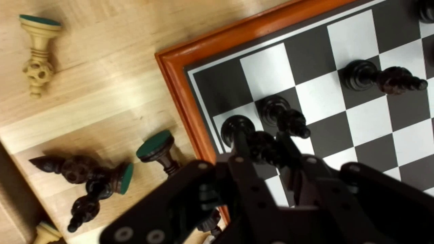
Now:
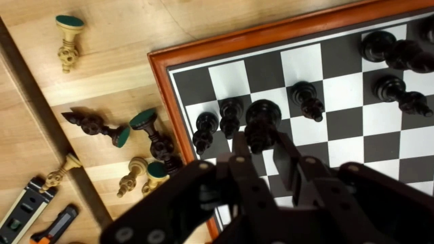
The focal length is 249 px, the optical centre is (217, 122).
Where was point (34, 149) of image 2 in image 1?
out of view
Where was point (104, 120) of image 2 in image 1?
[95, 160]
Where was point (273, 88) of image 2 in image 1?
[320, 76]
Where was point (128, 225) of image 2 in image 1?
on the gripper
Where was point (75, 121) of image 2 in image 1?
[52, 167]
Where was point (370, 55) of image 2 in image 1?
[433, 13]
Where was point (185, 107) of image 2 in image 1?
[213, 118]
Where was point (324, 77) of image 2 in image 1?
[380, 51]
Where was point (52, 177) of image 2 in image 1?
out of view
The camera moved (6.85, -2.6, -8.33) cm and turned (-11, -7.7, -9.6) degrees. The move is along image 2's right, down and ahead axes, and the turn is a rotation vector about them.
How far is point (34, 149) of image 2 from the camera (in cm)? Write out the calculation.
Same point in image 1: out of view, so can't triangulate
Estimated depth ≈ 37.9 cm
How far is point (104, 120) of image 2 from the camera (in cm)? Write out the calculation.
Same point in image 1: (95, 160)
Lens distortion: small
With the camera's turn undone = (95, 160) rotated by (11, 7.7, 9.6) degrees = (134, 94)
Parallax in x = 134 − 104 = 30 px
Pixels from centre = 134 − 217 = -83 px
Depth = (focal length × move right − pixels from centre × move ahead) / parallax = (249 × 6.85 − (-83) × (-8.33)) / 30 = (1705.65 − 691.39) / 30 = 1014.26 / 30 = 33.8 cm
